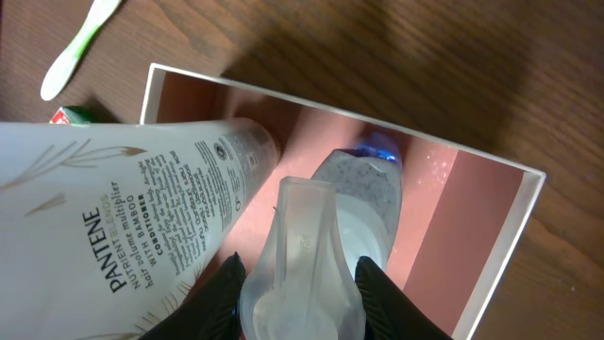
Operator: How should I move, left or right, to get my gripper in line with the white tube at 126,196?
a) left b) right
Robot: a
